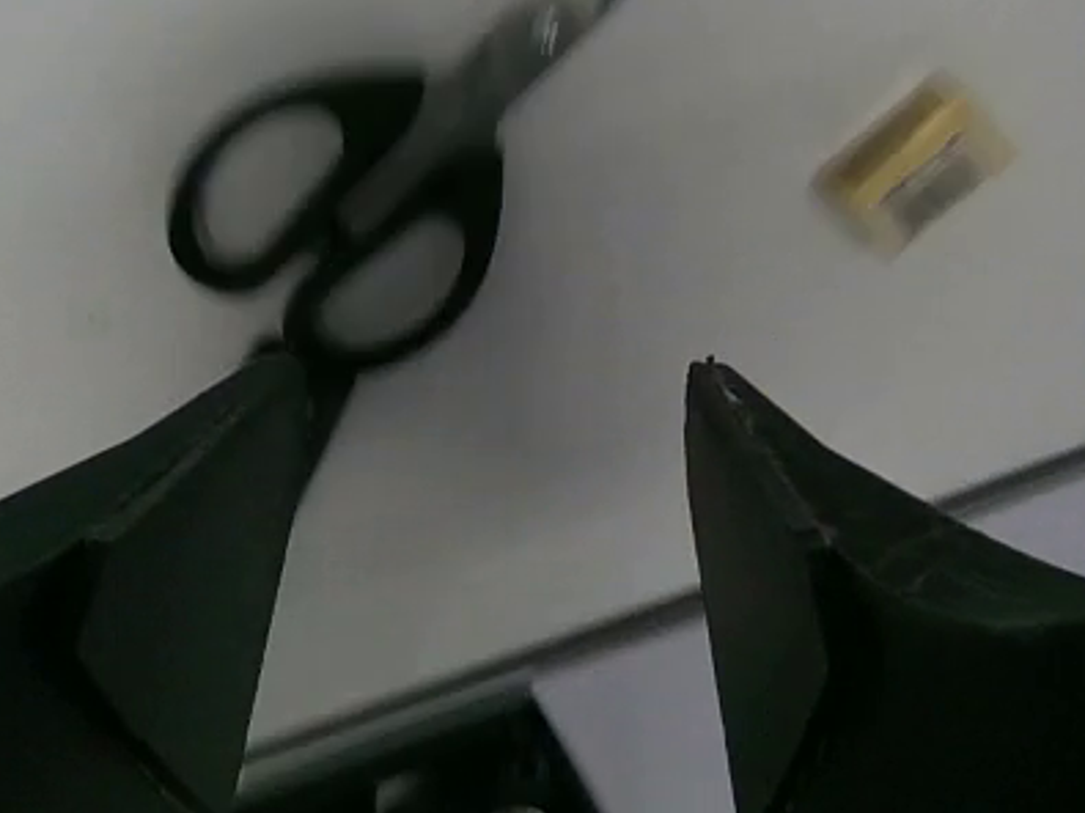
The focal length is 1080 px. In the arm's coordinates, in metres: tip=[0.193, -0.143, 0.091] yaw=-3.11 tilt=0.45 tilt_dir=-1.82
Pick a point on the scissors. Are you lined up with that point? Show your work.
Scissors: pixel (418, 157)
Spot straight below the gripper: (455, 179)
Gap right in the image ≈ -0.007 m
Gap up in the image ≈ 0.005 m
Image right, in the arm's axes = (cos(yaw), sin(yaw)) = (cos(-3.11), sin(-3.11)) = (-1.000, -0.032)
Image up, in the arm's axes = (-sin(yaw), cos(yaw)) = (0.032, -1.000)
Move = gap right × image right + gap up × image up = -0.007 × (-1.000, -0.032) + 0.005 × (0.032, -1.000) = (0.007, -0.005) m
New position = tip + move = (0.193, -0.143) + (0.007, -0.005) = (0.200, -0.148) m
Distance to move = √(0.007² + (-0.005)²) = 0.009 m
Lined up (within 0.02 m)? 0.009 < 0.02, so yes
